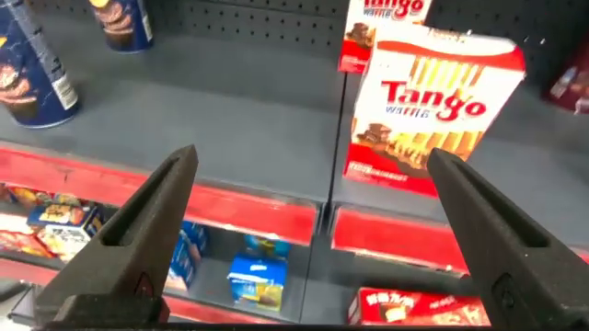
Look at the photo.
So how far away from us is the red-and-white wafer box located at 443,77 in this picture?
0.217 m
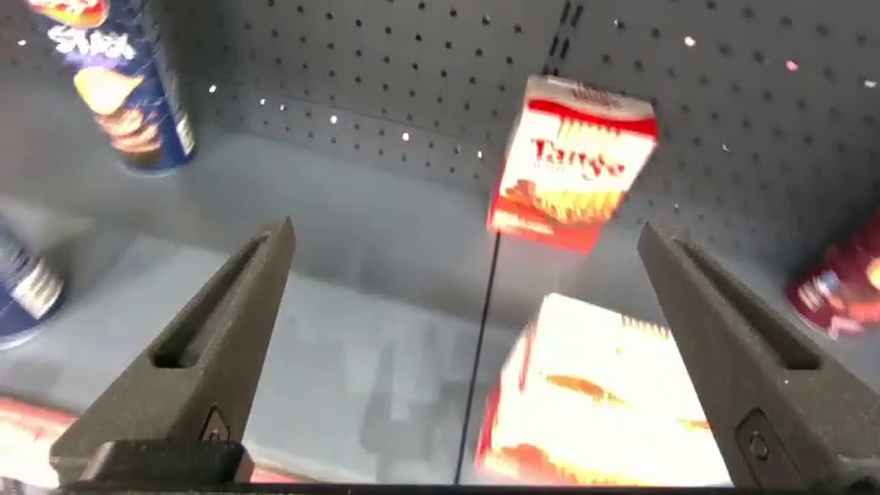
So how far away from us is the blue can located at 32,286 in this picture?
0.314 m
